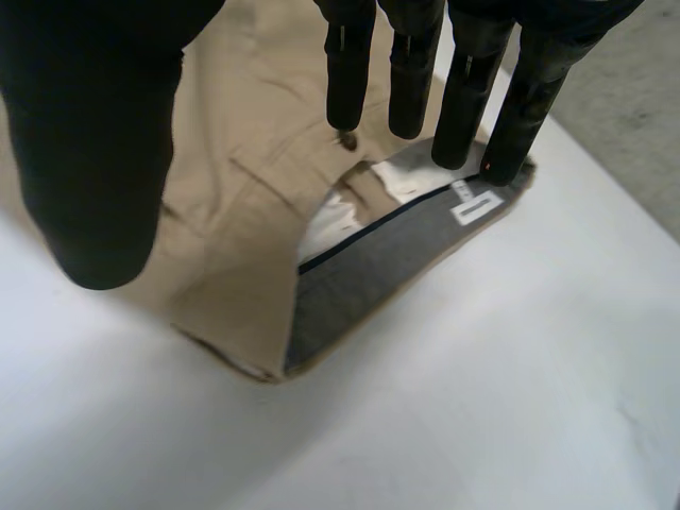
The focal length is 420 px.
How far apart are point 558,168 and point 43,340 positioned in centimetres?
53.7

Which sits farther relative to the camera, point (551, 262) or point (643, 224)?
point (643, 224)

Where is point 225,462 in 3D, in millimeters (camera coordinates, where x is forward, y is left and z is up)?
(167, 44, -85)

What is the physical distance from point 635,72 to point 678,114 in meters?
0.076

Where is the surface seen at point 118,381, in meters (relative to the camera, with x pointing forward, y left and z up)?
(0.166, 0.087, -0.052)

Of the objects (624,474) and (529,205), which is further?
(529,205)

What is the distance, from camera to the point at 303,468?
0.178m

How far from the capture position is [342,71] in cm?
14.6

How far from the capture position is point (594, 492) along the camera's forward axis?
0.782 ft

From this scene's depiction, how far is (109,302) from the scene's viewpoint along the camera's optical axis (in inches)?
7.22

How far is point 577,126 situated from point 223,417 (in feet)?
2.116

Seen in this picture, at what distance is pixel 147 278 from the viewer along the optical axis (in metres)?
0.197

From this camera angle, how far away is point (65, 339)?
167 mm

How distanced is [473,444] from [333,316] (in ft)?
0.331

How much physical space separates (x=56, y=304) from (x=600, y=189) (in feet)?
1.960

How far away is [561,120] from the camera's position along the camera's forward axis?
62.4 cm

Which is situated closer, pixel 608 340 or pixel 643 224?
pixel 608 340

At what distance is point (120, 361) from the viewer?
0.171m

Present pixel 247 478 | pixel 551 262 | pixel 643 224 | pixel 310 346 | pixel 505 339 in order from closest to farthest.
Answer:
pixel 247 478 → pixel 310 346 → pixel 505 339 → pixel 551 262 → pixel 643 224

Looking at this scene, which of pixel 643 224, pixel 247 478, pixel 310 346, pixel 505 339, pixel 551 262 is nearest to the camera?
pixel 247 478

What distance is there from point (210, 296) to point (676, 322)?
450mm

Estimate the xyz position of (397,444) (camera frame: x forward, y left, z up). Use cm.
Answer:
(20.3, -3.0, -9.4)

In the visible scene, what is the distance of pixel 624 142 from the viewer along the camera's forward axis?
1.888 feet
